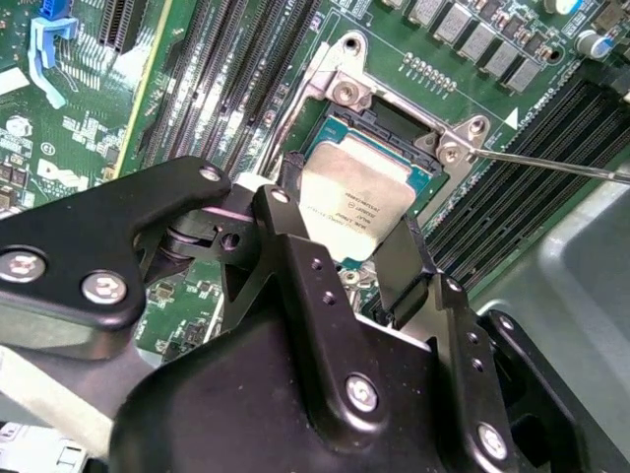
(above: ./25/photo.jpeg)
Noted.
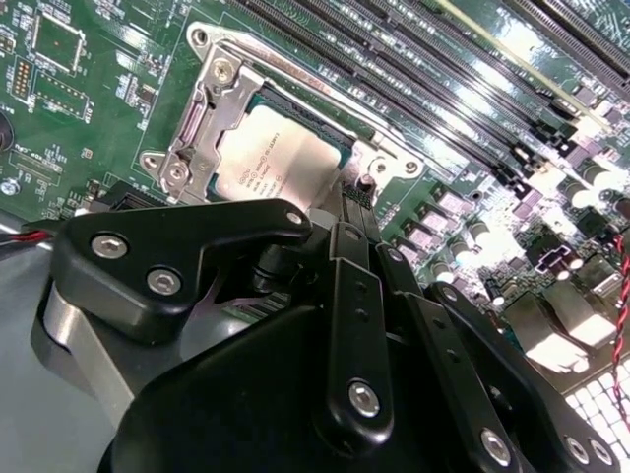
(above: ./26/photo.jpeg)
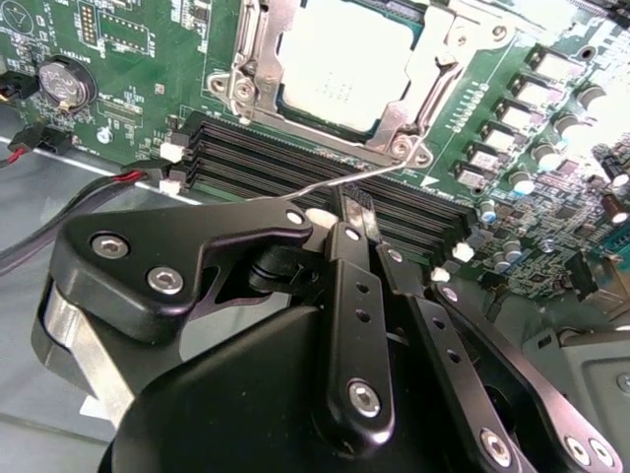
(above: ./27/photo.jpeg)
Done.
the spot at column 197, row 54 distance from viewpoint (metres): 0.156
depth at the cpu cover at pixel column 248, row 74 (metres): 0.153
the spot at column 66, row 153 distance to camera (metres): 0.198
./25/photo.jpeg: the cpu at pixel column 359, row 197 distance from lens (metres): 0.148
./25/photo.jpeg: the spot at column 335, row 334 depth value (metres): 0.070
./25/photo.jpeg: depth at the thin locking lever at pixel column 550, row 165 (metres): 0.116
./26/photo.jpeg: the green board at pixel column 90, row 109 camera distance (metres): 0.154
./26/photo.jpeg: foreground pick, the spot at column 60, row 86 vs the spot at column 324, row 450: spot at column 324, row 450
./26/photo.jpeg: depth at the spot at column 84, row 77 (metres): 0.148
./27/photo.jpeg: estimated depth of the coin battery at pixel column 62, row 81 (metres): 0.168
